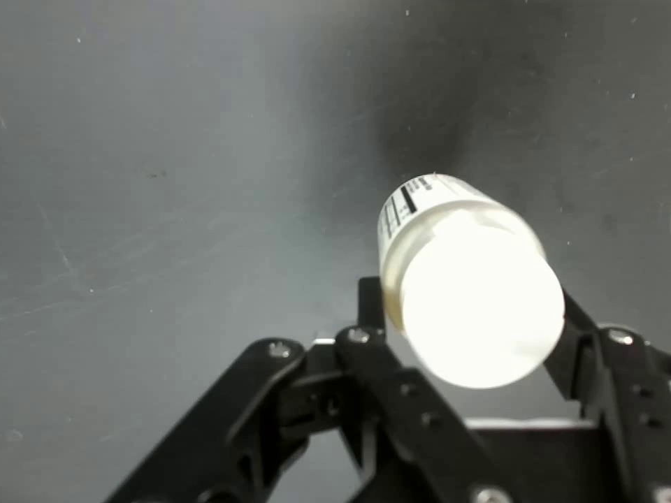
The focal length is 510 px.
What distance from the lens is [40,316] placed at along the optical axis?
1.107ft

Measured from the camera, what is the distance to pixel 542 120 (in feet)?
0.951

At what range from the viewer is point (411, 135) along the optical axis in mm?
296

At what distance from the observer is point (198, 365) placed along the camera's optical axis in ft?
1.121

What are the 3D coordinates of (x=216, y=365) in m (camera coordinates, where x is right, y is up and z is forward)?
(-0.078, -0.075, 0.341)

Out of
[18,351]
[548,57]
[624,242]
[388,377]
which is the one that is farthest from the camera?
[18,351]

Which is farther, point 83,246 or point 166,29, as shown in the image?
point 83,246

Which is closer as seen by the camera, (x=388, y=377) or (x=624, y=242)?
(x=388, y=377)

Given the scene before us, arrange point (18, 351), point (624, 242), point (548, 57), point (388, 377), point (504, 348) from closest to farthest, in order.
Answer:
point (388, 377)
point (504, 348)
point (548, 57)
point (624, 242)
point (18, 351)

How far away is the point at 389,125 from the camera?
295 millimetres

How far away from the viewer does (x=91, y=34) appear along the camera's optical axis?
291mm

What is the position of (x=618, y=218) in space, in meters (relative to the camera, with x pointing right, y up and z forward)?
(0.172, 0.020, 0.303)

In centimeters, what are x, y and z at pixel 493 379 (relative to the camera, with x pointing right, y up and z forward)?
(4.2, -3.4, 13.4)

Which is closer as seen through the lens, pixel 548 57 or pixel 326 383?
pixel 326 383

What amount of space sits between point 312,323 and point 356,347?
0.213 metres

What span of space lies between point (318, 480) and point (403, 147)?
0.239 m

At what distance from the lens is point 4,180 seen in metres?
0.315

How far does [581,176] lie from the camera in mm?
297

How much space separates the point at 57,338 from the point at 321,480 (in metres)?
0.200

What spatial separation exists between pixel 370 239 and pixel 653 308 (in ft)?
0.615

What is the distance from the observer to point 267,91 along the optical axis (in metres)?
0.294

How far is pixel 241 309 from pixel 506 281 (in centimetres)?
22.7

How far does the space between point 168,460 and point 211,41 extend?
10.06 inches
